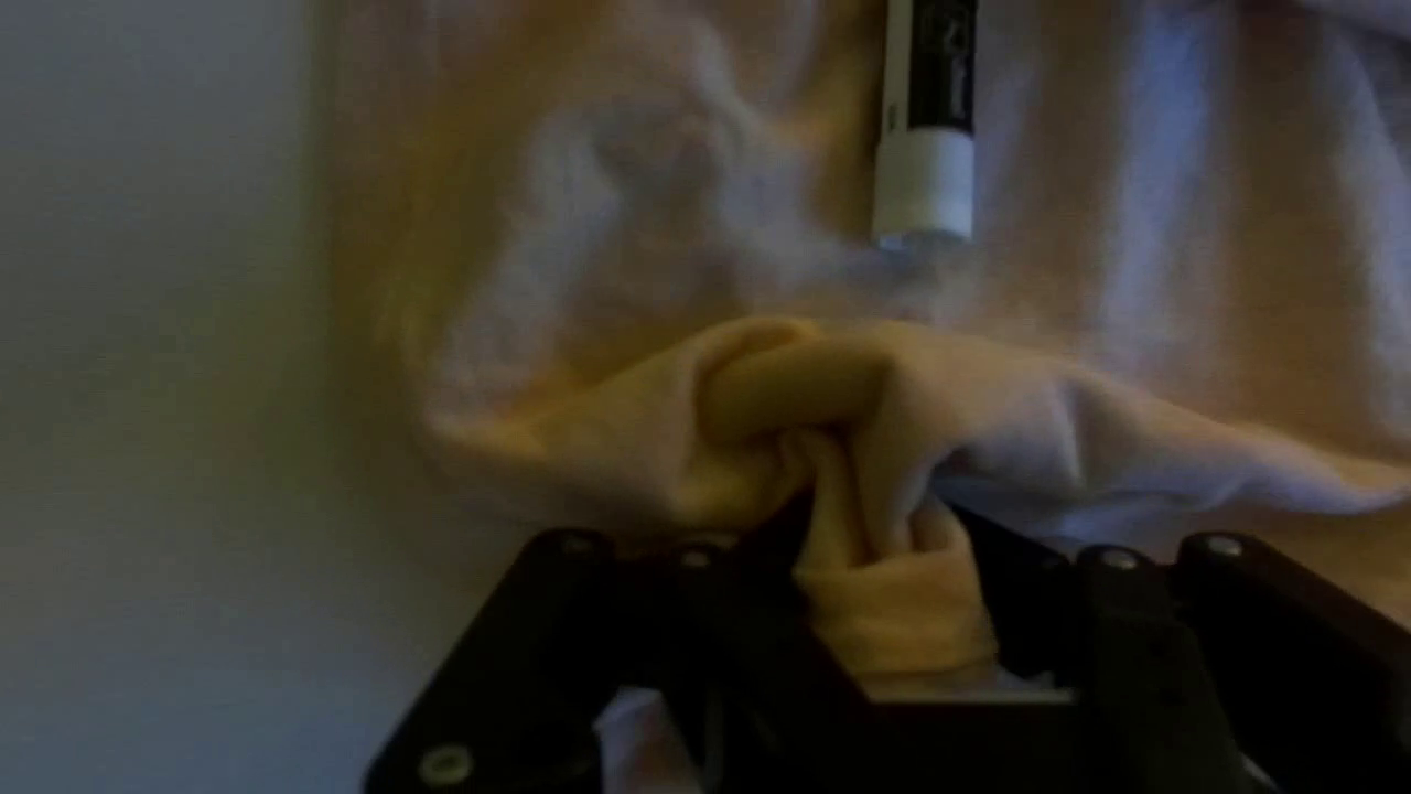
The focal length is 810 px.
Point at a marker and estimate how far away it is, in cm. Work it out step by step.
Position in the image: (928, 167)
Edge pixels: (880, 122), (972, 126)
Apparent size = sqrt((972 - 880)^2 + (126 - 122)^2) = 92 px
Real size ≈ 1.7 cm
Depth = focal length * real size / apparent size = 810 * 1.7 / 92 = 15.0 cm
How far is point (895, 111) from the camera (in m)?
0.154
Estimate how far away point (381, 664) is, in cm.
15.7
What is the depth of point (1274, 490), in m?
0.151
